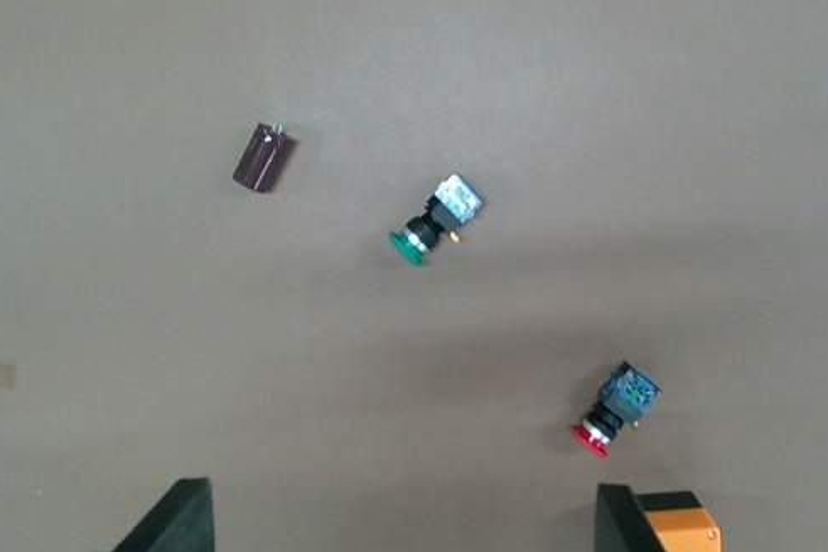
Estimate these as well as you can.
[INFO] forward reach from the fingertips to the red button at (614, 414): 37.5 cm
[INFO] the red button at (614, 414) left or right of hand: right
